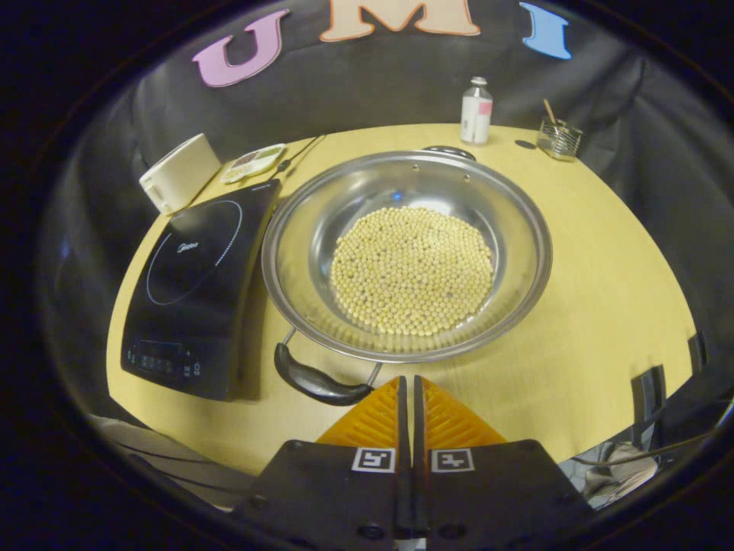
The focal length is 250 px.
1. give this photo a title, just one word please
kitchenware
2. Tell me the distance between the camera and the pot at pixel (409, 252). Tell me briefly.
Maybe 28.6 cm.
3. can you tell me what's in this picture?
a fisheye view of a gripper with orange fingers in front of a pale wooden table, which holds a wide metal pan of small round yellowish beans or beads, a black cooktop and a few other items, with big colourful letters on the dark backdrop behind.
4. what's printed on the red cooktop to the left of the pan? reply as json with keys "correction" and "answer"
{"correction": "the cooktop is black, not red", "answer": "a pale circle, a brand logo and some control markings"}
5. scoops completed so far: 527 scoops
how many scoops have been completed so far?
527 scoops have been completed so far.
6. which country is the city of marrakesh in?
morocco
